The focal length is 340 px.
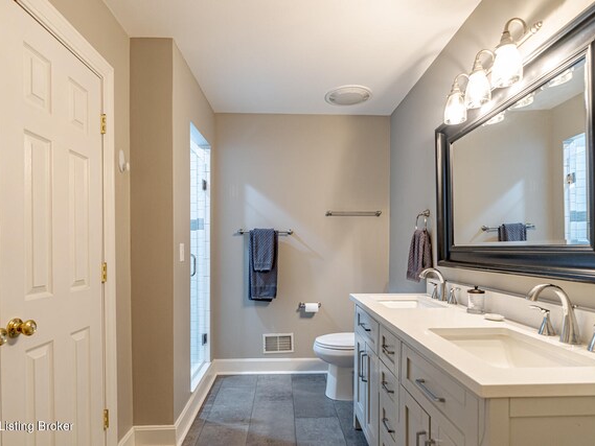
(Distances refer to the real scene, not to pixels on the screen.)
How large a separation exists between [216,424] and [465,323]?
5.72 ft

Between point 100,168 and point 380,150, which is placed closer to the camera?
point 100,168

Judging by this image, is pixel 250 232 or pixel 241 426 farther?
pixel 250 232

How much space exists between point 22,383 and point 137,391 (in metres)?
0.92

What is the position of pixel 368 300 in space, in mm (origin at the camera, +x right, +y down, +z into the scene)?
(421, 460, 2056)

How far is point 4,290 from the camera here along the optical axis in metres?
1.09

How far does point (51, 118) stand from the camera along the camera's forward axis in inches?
51.8

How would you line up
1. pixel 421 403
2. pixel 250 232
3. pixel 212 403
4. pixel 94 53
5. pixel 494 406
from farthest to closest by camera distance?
1. pixel 250 232
2. pixel 212 403
3. pixel 94 53
4. pixel 421 403
5. pixel 494 406

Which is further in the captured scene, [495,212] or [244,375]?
[244,375]

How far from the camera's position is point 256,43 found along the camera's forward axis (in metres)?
2.05

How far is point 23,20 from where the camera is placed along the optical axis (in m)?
1.17

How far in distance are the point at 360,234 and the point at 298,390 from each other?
144cm

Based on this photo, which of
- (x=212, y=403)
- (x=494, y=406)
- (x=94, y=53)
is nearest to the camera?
(x=494, y=406)

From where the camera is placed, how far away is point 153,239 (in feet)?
6.47

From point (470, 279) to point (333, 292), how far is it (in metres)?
1.50

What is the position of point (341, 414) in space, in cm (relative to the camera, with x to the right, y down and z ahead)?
(30, 133, 240)

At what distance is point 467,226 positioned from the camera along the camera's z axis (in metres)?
1.84

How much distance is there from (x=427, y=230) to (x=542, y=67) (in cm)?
122

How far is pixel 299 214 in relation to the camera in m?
3.18

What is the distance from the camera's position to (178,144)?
82.3 inches

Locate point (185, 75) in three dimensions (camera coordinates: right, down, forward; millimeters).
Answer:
(-735, -967, 2245)

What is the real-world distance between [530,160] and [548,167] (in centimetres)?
11

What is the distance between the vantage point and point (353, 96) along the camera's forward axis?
2.75 meters
